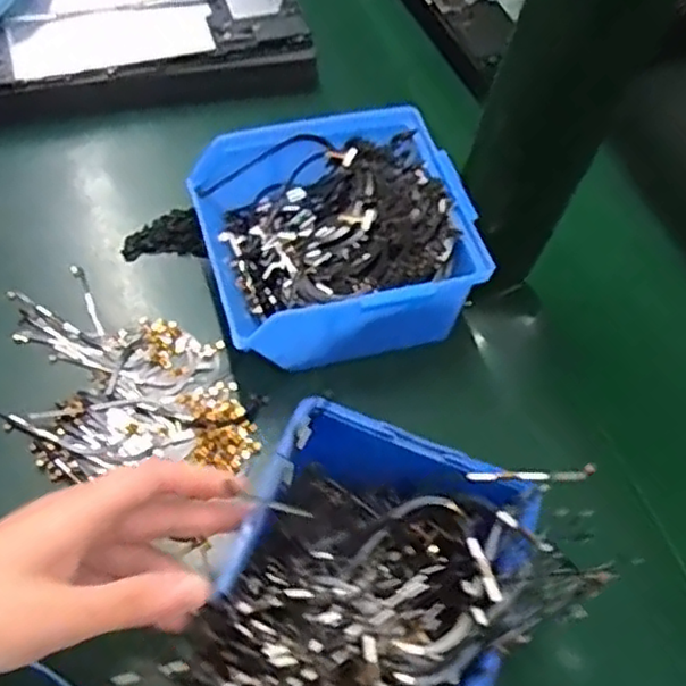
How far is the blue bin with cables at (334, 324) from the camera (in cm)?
41.9
